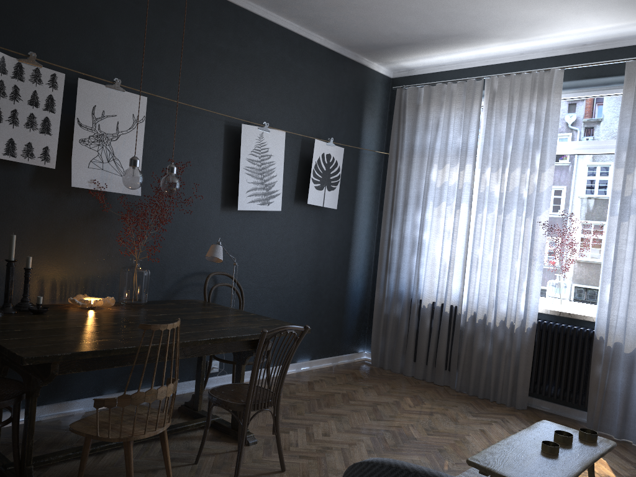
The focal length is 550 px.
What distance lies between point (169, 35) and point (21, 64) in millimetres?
1069

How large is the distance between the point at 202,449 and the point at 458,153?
341 cm

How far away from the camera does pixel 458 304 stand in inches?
195

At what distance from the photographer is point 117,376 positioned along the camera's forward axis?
12.2ft

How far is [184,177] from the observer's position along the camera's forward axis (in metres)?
3.97

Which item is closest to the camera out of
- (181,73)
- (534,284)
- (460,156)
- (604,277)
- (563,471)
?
(563,471)

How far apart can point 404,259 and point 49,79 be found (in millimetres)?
3421

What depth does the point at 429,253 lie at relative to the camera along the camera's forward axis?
5.12m

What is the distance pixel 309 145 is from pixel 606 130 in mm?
2475

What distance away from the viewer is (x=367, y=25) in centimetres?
449

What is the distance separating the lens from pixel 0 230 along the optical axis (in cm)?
311

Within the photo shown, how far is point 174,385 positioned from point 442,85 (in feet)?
12.6

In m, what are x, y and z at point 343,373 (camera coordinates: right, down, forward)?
(0.24, 1.17, 5.12)

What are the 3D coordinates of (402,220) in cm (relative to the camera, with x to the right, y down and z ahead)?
(82, -26, 534)

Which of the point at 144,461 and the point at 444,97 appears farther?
the point at 444,97

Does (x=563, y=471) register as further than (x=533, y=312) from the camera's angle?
No

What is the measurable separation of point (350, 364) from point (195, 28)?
337 centimetres

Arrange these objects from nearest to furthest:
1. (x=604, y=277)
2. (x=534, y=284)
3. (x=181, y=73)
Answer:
(x=181, y=73) → (x=604, y=277) → (x=534, y=284)

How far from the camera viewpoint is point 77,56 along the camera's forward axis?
334cm

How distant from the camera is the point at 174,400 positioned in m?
2.54

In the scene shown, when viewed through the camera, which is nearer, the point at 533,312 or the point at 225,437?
the point at 225,437

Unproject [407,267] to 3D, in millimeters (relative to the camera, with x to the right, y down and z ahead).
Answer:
(860, 192, 5275)

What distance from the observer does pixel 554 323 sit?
4429 mm
